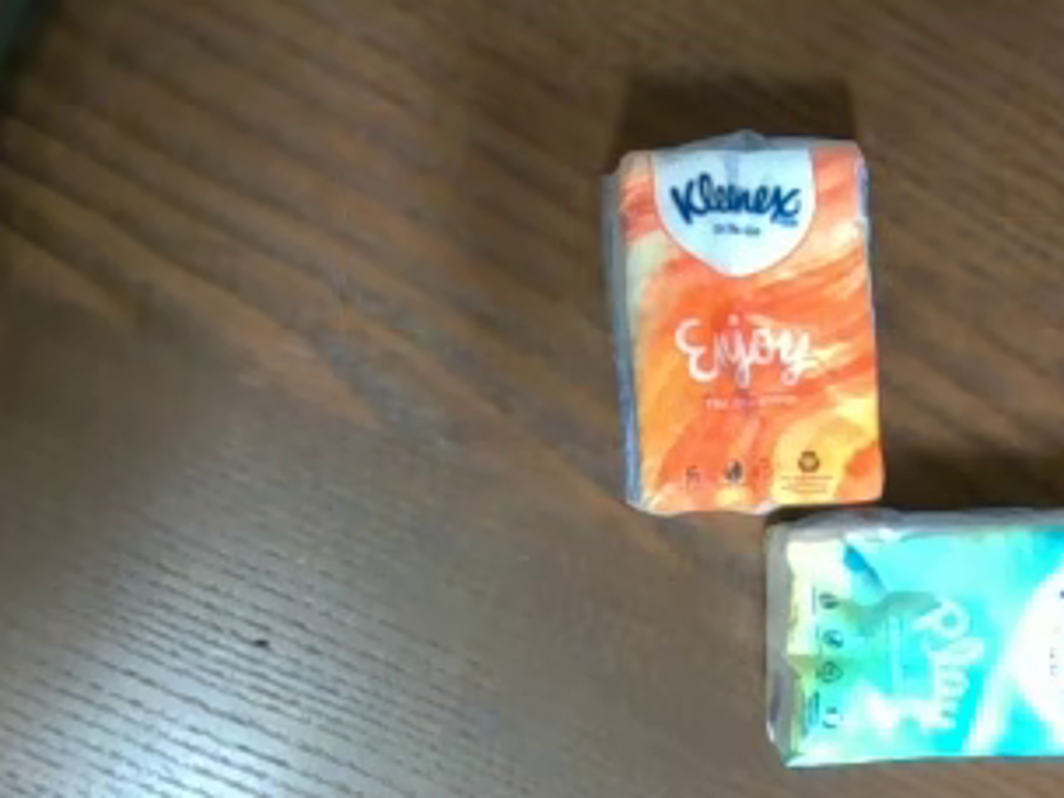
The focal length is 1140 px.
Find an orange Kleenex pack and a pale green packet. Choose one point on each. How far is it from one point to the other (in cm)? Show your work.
Orange Kleenex pack: pixel (733, 211), depth ≈ 22.9 cm
Pale green packet: pixel (943, 614), depth ≈ 23.7 cm
Gap across the image ≈ 9.3 cm
Depth gap = 23.7 - 22.9 = 0.8 cm
Distance = √(gap across the image² + depth gap²) = √(9.3² + 0.8²) = 9.3 cm
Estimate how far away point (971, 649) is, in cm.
23.6
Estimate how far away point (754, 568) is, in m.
0.27
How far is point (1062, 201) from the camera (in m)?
0.26
